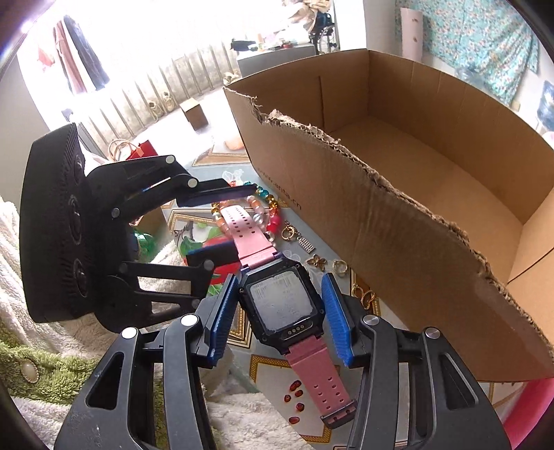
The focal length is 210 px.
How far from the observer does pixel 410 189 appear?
0.738 feet

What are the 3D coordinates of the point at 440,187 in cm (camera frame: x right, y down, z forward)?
(20.2, -5.0, 21.6)

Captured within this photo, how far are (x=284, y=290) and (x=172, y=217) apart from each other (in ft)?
0.74

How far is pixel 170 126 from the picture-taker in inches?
62.65

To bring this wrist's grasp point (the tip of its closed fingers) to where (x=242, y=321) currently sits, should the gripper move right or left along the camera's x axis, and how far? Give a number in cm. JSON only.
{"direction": "left", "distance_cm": 4.1}

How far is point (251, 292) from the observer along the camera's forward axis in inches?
4.75

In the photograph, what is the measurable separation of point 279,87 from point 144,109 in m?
2.30

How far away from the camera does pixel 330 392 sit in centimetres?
11.1

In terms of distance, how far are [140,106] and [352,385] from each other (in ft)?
8.31

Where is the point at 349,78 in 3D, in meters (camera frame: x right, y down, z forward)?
(0.098, -0.220, 0.250)

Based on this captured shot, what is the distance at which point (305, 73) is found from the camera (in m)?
0.22

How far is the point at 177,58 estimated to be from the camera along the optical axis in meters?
1.47

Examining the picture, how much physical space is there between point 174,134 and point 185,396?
73.51 inches

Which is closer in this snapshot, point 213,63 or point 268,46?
point 268,46

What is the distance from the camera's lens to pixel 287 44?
1.09 meters

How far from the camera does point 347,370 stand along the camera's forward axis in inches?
5.70

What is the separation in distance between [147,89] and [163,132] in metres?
0.64

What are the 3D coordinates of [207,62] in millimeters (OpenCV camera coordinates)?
(-826, -1784, 1697)

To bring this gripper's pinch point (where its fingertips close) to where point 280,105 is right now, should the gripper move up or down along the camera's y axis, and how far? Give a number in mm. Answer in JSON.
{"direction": "up", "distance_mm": 185}

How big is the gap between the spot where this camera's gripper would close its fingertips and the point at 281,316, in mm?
21

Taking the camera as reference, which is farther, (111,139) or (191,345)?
(111,139)

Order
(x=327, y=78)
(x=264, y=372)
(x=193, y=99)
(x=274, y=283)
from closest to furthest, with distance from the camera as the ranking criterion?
(x=274, y=283)
(x=264, y=372)
(x=327, y=78)
(x=193, y=99)

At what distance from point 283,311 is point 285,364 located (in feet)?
0.28

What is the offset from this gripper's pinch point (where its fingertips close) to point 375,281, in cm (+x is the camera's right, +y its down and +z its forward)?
(7.5, 1.0, 3.2)

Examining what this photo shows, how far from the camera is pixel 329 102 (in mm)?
266

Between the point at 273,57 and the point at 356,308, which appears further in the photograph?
the point at 273,57

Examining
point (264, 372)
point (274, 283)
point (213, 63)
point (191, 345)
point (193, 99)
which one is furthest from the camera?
point (213, 63)
